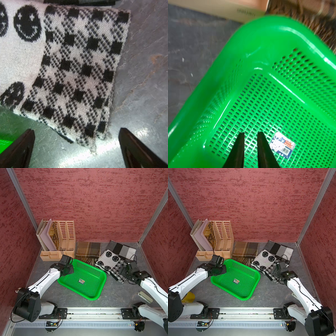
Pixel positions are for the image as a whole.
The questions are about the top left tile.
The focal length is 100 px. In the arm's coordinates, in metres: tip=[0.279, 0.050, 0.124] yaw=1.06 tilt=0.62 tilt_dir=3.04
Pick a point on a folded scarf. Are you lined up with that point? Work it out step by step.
Folded scarf: at (58, 61)
Spot straight below the gripper: (87, 117)
Gap right in the image: about -0.053 m
Gap up in the image: about 0.090 m
Image right, in the arm's axes = (cos(yaw), sin(yaw)) = (cos(1.06), sin(1.06)) = (0.489, 0.872)
Image up, in the arm's axes = (-sin(yaw), cos(yaw)) = (-0.872, 0.489)
Move = gap right * image right + gap up * image up = -0.053 * (0.489, 0.872) + 0.090 * (-0.872, 0.489) = (-0.104, -0.002) m
New position = tip + move = (0.279, 0.050) + (-0.104, -0.002) = (0.175, 0.048) m
Distance to move = sqrt((-0.104)^2 + (-0.002)^2) = 0.104 m
Lined up (within 0.02 m)? 0.104 >= 0.02, so no
